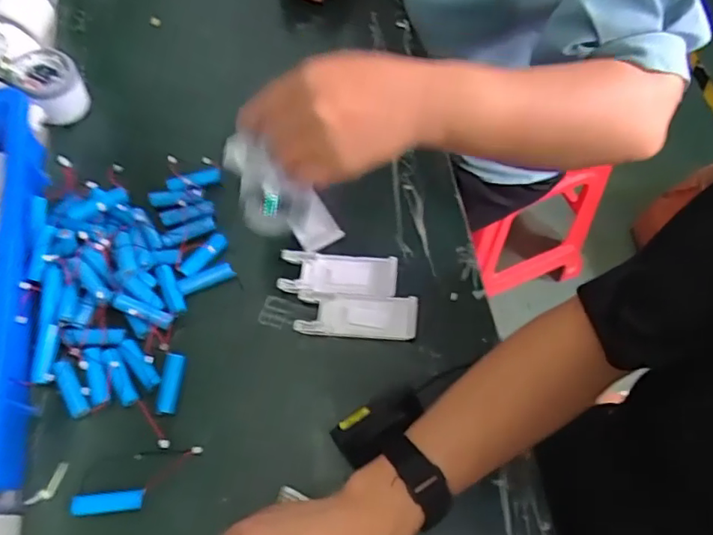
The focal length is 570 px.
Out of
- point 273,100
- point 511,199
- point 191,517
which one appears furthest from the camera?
point 511,199

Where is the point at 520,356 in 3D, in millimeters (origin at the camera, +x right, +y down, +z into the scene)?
(124, 67, 423)

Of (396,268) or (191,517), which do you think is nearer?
(191,517)

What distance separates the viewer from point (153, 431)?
0.48 meters

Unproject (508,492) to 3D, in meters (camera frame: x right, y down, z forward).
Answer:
(0.125, 0.184, 0.459)

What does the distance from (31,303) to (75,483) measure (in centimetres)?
15.6

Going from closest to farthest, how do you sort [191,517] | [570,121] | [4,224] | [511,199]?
[570,121]
[191,517]
[4,224]
[511,199]

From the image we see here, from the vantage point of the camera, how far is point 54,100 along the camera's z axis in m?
0.59

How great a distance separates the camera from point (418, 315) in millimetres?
515

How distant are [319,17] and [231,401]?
46.4cm

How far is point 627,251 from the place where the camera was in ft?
4.61

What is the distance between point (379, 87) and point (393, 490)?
0.27 metres

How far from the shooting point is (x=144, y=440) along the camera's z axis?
1.583 feet

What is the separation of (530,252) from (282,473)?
3.575ft

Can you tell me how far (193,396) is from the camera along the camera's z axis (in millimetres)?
490

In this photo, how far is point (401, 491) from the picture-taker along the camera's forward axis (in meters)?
0.38

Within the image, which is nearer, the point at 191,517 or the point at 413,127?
the point at 413,127

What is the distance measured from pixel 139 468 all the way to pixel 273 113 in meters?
0.31

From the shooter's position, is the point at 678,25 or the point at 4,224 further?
the point at 4,224

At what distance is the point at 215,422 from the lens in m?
0.48

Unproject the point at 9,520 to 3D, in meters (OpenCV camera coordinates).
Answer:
(-0.256, 0.187, 0.437)

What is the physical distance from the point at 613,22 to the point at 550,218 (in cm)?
97.8

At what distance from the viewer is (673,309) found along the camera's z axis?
0.36 m
